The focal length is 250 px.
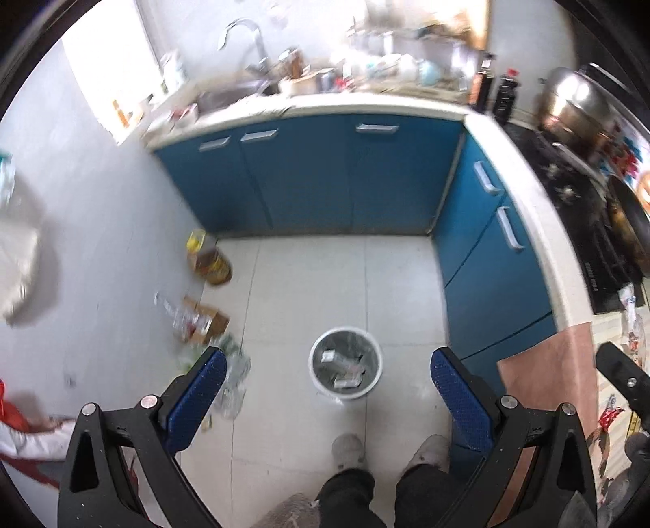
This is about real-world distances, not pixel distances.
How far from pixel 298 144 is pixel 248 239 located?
0.73 metres

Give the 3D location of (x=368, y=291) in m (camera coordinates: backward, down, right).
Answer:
(-1.175, 0.069, 0.197)

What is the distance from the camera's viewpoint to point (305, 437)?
2.893ft

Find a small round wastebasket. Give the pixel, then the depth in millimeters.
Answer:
(345,362), 874 millimeters

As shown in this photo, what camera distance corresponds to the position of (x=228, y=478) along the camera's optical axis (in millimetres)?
784

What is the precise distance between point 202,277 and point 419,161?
116.4 centimetres

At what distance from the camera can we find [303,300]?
118.2 cm

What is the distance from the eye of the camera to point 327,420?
0.91 metres

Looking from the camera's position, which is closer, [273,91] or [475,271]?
[475,271]

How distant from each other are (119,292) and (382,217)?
3.872 feet

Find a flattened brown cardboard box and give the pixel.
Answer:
(205, 321)

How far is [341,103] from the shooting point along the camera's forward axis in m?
0.66

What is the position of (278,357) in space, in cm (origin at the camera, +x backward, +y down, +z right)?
(-105.9, 36.1, -21.7)

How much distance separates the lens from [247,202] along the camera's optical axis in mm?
1097

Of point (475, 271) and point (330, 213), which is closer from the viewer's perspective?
point (475, 271)

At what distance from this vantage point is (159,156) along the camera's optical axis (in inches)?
31.77

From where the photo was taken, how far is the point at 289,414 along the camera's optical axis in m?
0.93

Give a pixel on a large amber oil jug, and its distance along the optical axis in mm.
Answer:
(211, 260), 1120 mm

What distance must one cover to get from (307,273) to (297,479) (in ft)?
3.24

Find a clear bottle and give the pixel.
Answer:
(173, 309)

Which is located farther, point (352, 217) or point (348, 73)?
point (352, 217)
